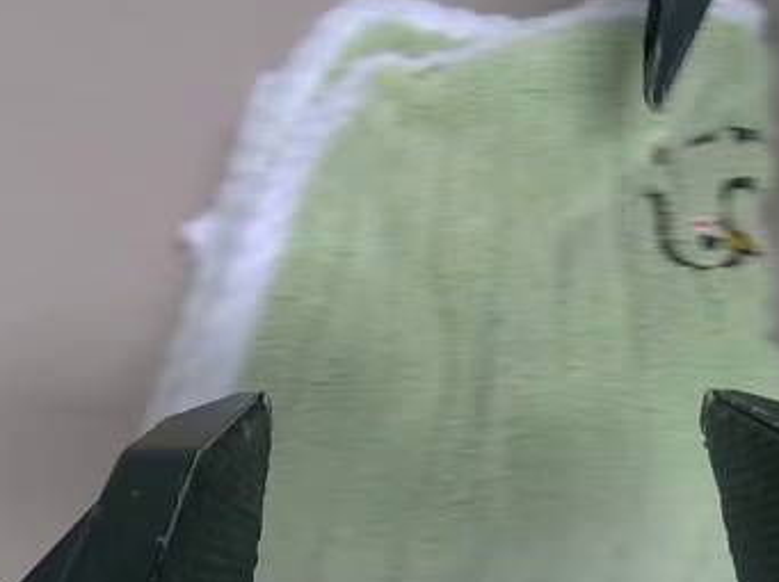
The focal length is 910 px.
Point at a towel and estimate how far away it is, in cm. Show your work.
Pixel: (485, 272)
Edge pixels: (194, 275), (770, 321)
Apparent size = sqrt((770 - 194)**2 + (321 - 275)**2) = 578 px
Physical size ~ 12.9 cm
Depth = focal length * physical size / apparent size = 910 * 12.9 / 578 = 20.3 cm
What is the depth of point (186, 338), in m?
0.20
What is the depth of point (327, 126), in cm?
22.4
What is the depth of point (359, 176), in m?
0.22
